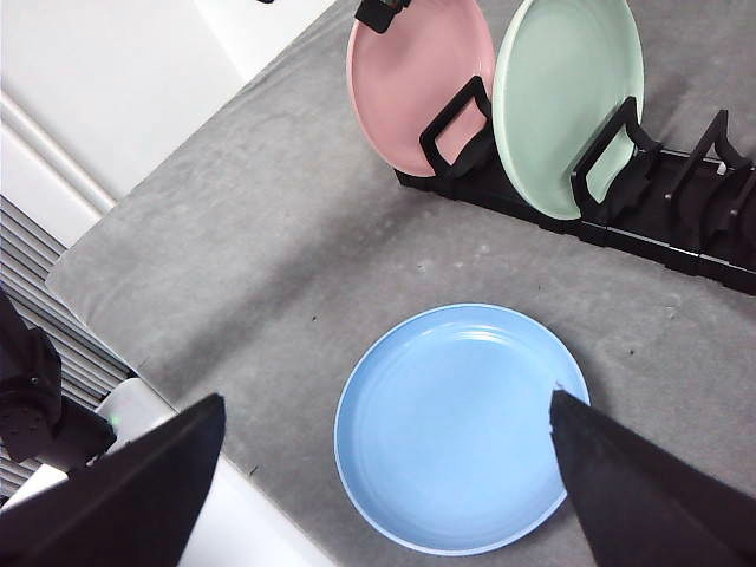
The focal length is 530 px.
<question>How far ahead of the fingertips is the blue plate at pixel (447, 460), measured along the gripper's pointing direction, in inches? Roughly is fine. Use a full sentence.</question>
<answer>The along-axis distance from the fingertips to the blue plate at pixel (447, 460) works out to 9 inches.</answer>
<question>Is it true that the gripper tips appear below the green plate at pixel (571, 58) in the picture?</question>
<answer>Yes.</answer>
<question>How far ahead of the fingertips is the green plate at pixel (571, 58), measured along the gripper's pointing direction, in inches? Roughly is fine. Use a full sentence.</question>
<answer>The along-axis distance from the fingertips to the green plate at pixel (571, 58) works out to 15 inches.</answer>
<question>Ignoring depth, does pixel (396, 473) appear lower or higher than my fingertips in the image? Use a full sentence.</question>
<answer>Pixel (396, 473) is lower in the image.</answer>
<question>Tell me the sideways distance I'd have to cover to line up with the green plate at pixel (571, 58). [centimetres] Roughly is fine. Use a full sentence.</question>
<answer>The left-right offset of the green plate at pixel (571, 58) with respect to the end effector is 16 centimetres right.</answer>
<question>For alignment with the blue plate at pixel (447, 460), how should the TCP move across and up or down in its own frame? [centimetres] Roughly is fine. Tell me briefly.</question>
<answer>You'd move 5 centimetres right and 20 centimetres down.</answer>
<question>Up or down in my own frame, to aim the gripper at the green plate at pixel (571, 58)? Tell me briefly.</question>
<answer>The gripper should go up.</answer>
